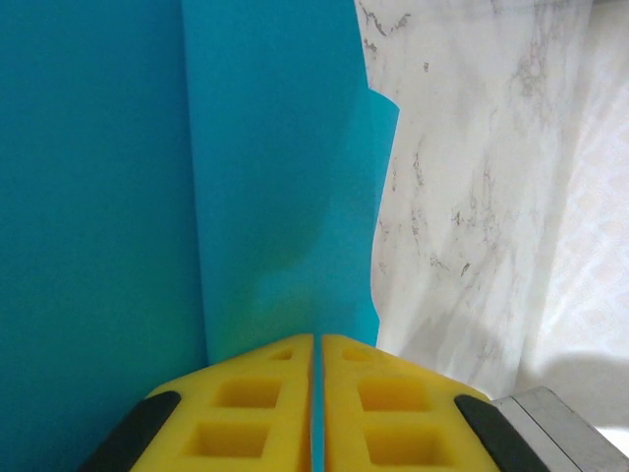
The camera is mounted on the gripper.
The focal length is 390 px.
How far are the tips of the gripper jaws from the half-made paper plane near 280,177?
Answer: That's about 4.5 centimetres.
